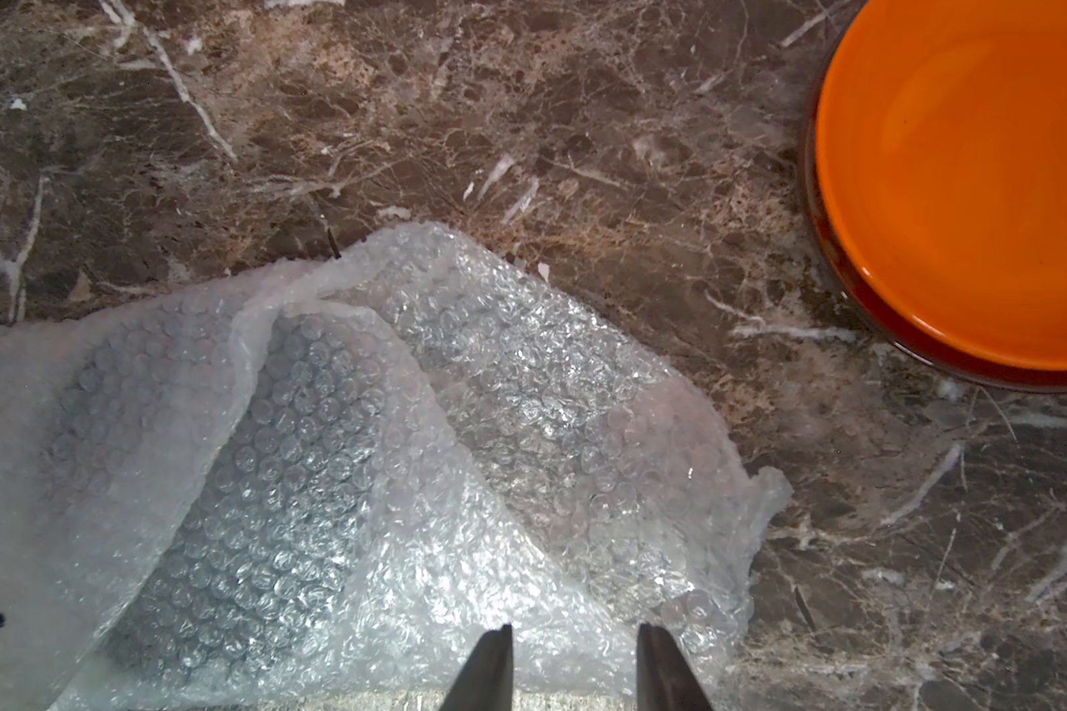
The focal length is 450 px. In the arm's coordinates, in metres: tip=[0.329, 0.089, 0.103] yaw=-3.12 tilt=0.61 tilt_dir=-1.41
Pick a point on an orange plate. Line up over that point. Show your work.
Orange plate: at (1012, 180)
Where the gripper would land: (589, 566)
Offset right in the picture ≈ 0.158 m
Offset up in the picture ≈ 0.138 m
Picture right, in the arm's axes = (cos(yaw), sin(yaw)) = (cos(-3.12), sin(-3.12)) = (-1.000, -0.022)
Picture up, in the arm's axes = (-sin(yaw), cos(yaw)) = (0.022, -1.000)
Move = offset right * picture right + offset up * picture up = 0.158 * (-1.000, -0.022) + 0.138 * (0.022, -1.000) = (-0.155, -0.141) m
Goal = tip + move = (0.329, 0.089) + (-0.155, -0.141) = (0.174, -0.052) m
Length of the move = sqrt((-0.155)^2 + (-0.141)^2) = 0.210 m
Lined up before the move (within 0.02 m)? 0.210 >= 0.02, so no
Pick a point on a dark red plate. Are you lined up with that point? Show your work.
Dark red plate: at (869, 311)
Where the gripper would land: (589, 566)
Offset right in the picture ≈ 0.102 m
Offset up in the picture ≈ 0.090 m
Picture right, in the arm's axes = (cos(yaw), sin(yaw)) = (cos(-3.12), sin(-3.12)) = (-1.000, -0.022)
Picture up, in the arm's axes = (-sin(yaw), cos(yaw)) = (0.022, -1.000)
Move = offset right * picture right + offset up * picture up = 0.102 * (-1.000, -0.022) + 0.090 * (0.022, -1.000) = (-0.100, -0.092) m
Goal = tip + move = (0.329, 0.089) + (-0.100, -0.092) = (0.229, -0.003) m
Length of the move = sqrt((-0.100)^2 + (-0.092)^2) = 0.136 m
Lined up (within 0.02 m)? 0.136 >= 0.02, so no
